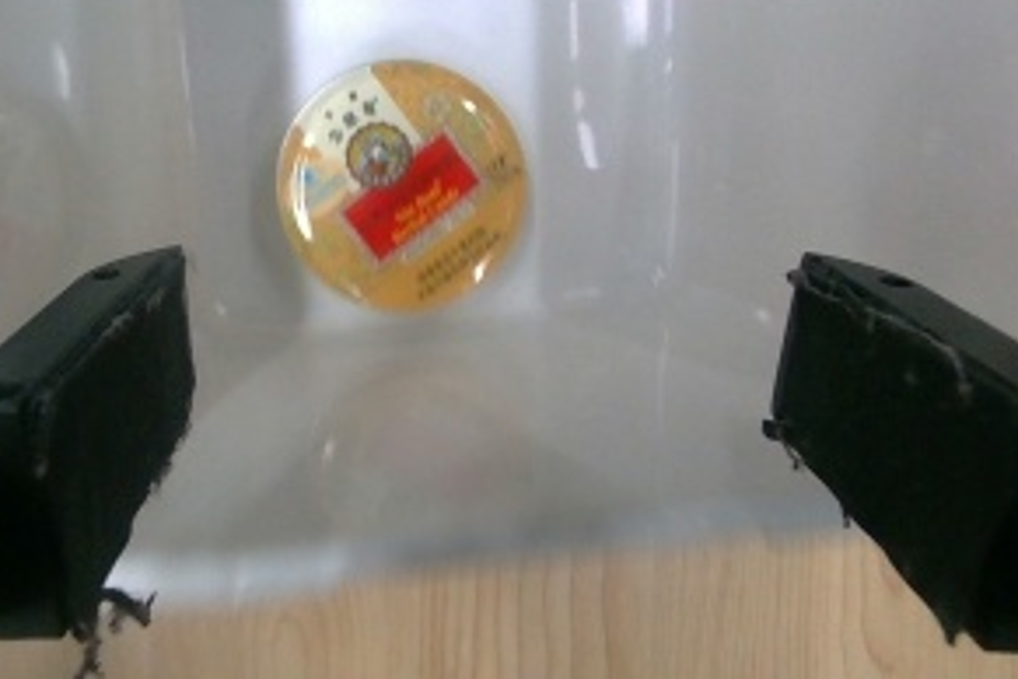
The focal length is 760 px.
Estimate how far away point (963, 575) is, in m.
0.070
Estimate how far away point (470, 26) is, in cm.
23.5
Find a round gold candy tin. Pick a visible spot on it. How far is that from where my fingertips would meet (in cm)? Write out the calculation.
Where the fingertips would meet: pixel (468, 302), depth ≈ 11.2 cm
Round gold candy tin: pixel (400, 176), depth ≈ 21.6 cm
Ahead = object depth − fingertip depth = 21.6 − 11.2 = 10.4 cm
Right of the fingertips ≈ -1.1 cm
Down from the fingertips ≈ -3.0 cm
Straight-line distance = √(ahead² + right² + down²) = √(10.4² + (-1.1)² + (-3.0)²) = 10.9 cm
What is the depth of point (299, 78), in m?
0.233
